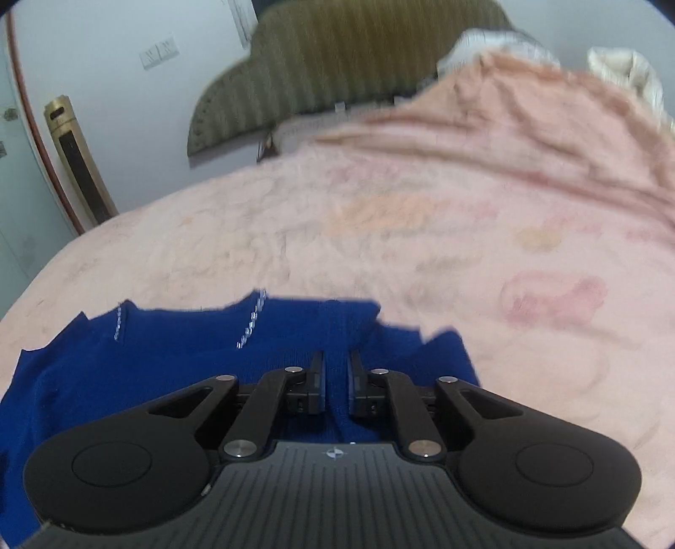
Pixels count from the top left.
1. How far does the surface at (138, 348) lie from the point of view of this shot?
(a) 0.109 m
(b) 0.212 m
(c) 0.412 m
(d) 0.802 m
b
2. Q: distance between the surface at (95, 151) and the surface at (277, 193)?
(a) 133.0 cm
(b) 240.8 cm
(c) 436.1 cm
a
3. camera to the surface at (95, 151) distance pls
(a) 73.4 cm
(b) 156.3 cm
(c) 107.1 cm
c
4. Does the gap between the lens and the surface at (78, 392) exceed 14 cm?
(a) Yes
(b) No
a
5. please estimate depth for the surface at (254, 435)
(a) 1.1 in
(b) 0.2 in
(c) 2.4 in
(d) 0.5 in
c
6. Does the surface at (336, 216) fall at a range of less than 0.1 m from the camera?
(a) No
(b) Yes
a
